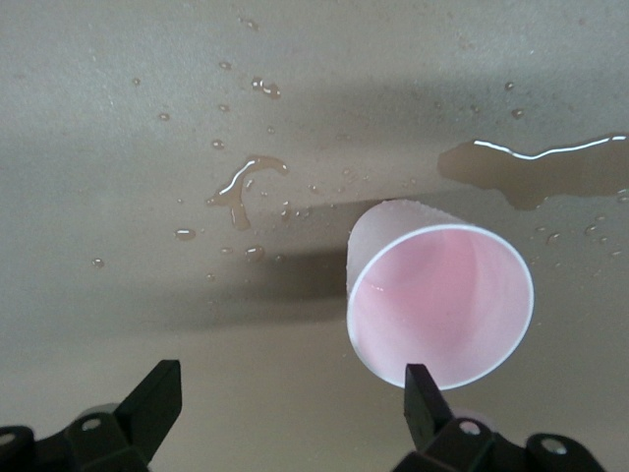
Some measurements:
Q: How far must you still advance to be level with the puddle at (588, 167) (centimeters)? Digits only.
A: 6.7
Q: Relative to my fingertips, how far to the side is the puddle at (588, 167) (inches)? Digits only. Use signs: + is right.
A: 6.7
